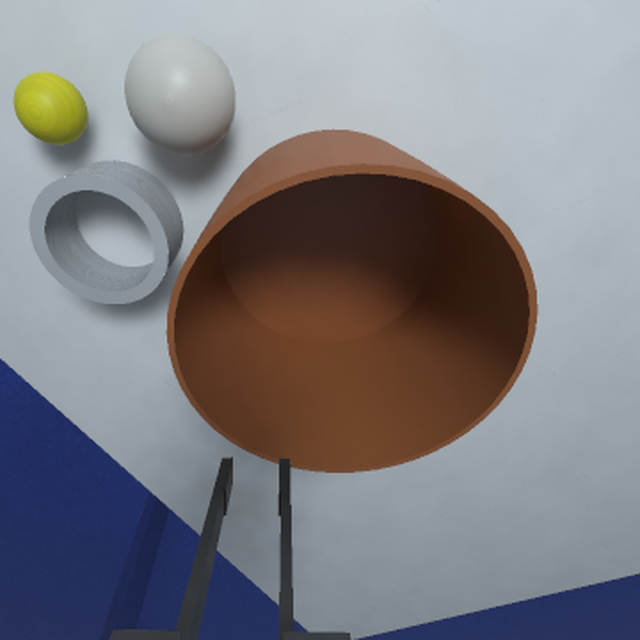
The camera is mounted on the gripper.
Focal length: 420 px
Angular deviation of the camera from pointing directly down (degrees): 31
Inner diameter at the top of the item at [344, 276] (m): 0.183
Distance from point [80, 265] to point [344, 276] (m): 0.210
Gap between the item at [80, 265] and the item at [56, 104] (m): 0.017
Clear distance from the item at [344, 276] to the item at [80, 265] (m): 0.026
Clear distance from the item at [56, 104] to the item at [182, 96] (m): 0.036
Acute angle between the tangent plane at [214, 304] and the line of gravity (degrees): 2
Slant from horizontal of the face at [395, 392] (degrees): 89
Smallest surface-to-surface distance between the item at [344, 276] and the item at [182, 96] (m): 0.024
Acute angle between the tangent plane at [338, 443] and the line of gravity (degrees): 1
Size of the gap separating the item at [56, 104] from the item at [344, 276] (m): 0.102
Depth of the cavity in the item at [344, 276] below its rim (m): 0.140
